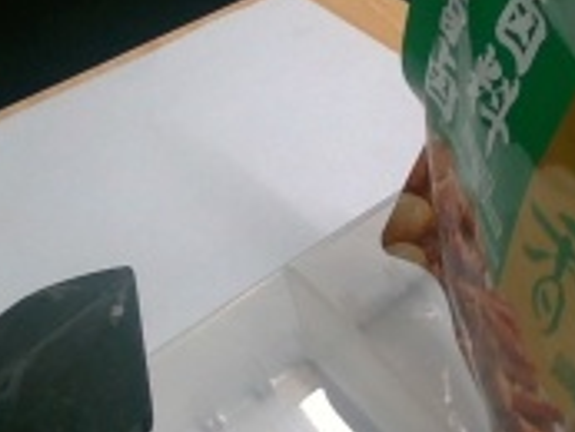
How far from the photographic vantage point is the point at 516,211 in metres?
0.179

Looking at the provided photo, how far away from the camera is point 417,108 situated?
0.430 meters

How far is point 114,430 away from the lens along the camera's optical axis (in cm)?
8.3

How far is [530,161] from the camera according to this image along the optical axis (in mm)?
168

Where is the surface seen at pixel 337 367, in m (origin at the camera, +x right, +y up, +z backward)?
(0.021, -0.063, -0.302)

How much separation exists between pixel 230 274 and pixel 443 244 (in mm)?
131

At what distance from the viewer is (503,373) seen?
0.216 m

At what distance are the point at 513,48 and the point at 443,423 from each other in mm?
170

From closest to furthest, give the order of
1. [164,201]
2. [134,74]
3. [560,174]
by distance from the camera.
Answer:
[560,174] → [164,201] → [134,74]

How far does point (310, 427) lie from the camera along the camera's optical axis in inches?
11.83

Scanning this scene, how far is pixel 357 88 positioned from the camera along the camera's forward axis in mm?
451

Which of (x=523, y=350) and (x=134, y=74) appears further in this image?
(x=134, y=74)

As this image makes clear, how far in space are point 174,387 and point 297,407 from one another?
0.053 meters

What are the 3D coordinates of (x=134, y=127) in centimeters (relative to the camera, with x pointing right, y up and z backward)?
(-8.7, 5.2, -45.8)

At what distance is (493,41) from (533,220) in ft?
0.158

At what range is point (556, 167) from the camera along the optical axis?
15.6 centimetres

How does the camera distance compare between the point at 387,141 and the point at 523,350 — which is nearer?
the point at 523,350

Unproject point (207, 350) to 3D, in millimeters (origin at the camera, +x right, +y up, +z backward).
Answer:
(-29, -52, -290)

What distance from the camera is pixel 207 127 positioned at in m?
0.448

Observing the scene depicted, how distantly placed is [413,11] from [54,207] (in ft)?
0.829

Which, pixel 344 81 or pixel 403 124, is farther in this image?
pixel 344 81

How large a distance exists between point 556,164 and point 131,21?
4.196 feet

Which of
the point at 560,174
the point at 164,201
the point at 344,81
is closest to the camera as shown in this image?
the point at 560,174
